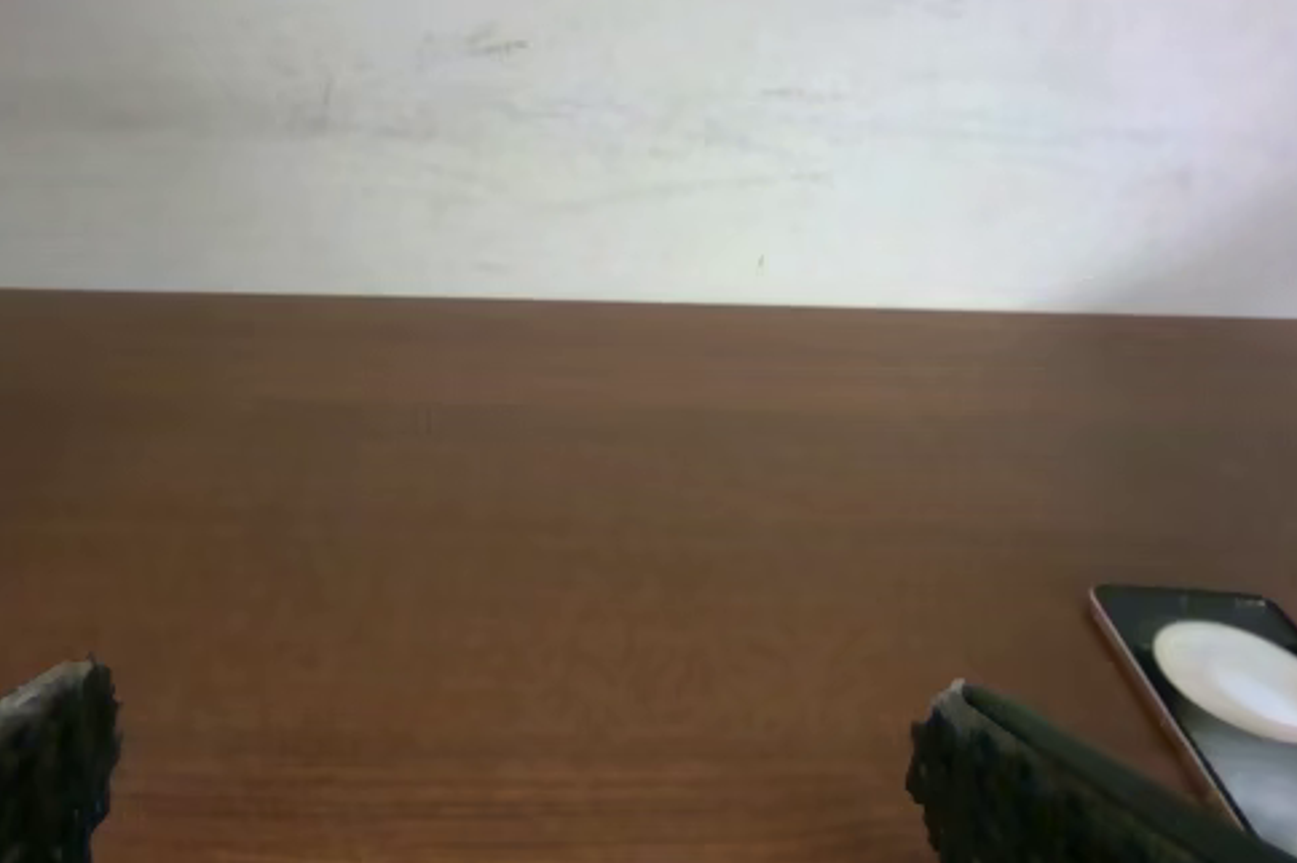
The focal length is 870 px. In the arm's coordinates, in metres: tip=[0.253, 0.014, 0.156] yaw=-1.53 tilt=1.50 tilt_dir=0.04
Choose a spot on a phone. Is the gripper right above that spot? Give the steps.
Phone: at (1279, 735)
Spot straight below the gripper: below the picture
Error right in the picture ≈ 0.252 m
Error up in the picture ≈ 0.134 m
Picture right, in the arm's axes = (cos(yaw), sin(yaw)) = (cos(-1.53), sin(-1.53)) = (0.041, -0.999)
Picture up, in the arm's axes = (-sin(yaw), cos(yaw)) = (0.999, 0.041)
Move = error right × picture right + error up × picture up = 0.252 × (0.041, -0.999) + 0.134 × (0.999, 0.041) = (0.144, -0.246) m
Goal = tip + move = (0.253, 0.014) + (0.144, -0.246) = (0.397, -0.232) m
Distance to move = √(0.144² + (-0.246)²) = 0.285 m
Lined up (within 0.02 m)? 0.285 ≥ 0.02, so no
